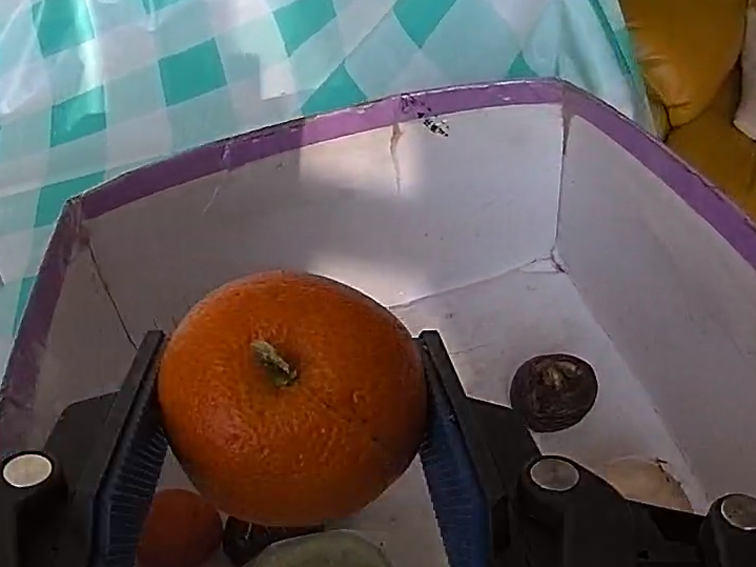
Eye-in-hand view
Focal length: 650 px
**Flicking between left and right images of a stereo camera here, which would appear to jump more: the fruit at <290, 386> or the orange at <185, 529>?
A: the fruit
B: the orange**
A

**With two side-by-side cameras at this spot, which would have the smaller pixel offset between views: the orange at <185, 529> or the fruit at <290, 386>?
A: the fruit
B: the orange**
B

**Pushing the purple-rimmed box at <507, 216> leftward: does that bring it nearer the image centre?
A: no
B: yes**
B

